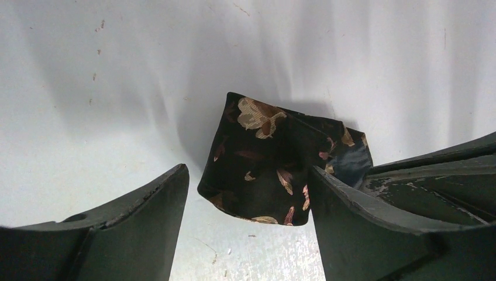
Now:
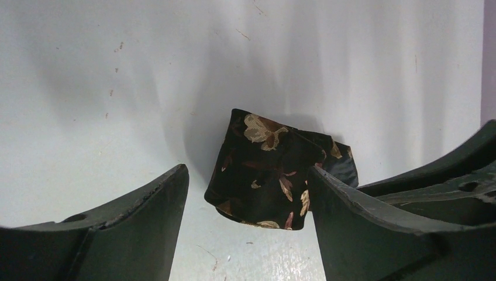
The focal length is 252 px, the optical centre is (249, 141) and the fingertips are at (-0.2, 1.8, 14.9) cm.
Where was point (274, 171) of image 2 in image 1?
[271, 161]
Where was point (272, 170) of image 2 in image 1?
[269, 160]
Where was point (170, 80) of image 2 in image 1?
[159, 62]
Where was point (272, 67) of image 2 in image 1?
[275, 45]
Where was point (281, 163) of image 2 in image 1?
[279, 152]
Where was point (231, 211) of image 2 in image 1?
[223, 205]
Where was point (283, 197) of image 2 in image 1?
[282, 190]
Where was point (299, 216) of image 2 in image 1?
[301, 210]
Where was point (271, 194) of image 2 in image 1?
[267, 187]
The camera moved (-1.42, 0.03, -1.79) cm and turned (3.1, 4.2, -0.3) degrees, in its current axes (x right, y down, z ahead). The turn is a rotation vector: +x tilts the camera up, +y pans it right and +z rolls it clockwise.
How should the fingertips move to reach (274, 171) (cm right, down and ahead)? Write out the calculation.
Match in image 1: (271, 161)
Lens distortion: small
With the camera's turn undone = (271, 161) rotated by (-3.1, -4.2, 0.3) degrees = (252, 175)
Parallax in x = 252 - 274 = -22 px
Pixels from centre = 252 - 249 = 3 px
Depth = (focal length * move right - pixels from centre * move ahead) / parallax = (252 * (-1.42) - 3 * (-1.79)) / (-22) = (-357.84 - (-5.37)) / (-22) = -352.47 / (-22) = 16.0 cm
Right of the camera = (x - centre x) * depth / focal length = (274 - 249) * 16.0 / 252 = 1.6 cm
Down from the camera = (y - centre y) * depth / focal length = (171 - 141) * 16.0 / 252 = 1.9 cm
From the fingertips = (right, down, depth) - fingertips = (1.6, 1.9, 16.0) - (-0.2, 1.8, 14.9) = (1.8, 0.1, 1.1) cm
Would the fingertips close on that exact spot? maybe
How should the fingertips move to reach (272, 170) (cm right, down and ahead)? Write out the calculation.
Match in image 1: (269, 160)
Lens distortion: small
With the camera's turn undone = (269, 160) rotated by (-3.1, -4.2, 0.3) degrees = (250, 174)
Parallax in x = 250 - 272 = -22 px
Pixels from centre = 250 - 249 = 1 px
Depth = (focal length * move right - pixels from centre * move ahead) / parallax = (252 * (-1.42) - 1 * (-1.79)) / (-22) = (-357.84 - (-1.79)) / (-22) = -356.05 / (-22) = 16.2 cm
Right of the camera = (x - centre x) * depth / focal length = (272 - 249) * 16.2 / 252 = 1.5 cm
Down from the camera = (y - centre y) * depth / focal length = (170 - 141) * 16.2 / 252 = 1.9 cm
From the fingertips = (right, down, depth) - fingertips = (1.5, 1.9, 16.2) - (-0.2, 1.8, 14.9) = (1.7, 0.1, 1.3) cm
Would the fingertips close on that exact spot? maybe
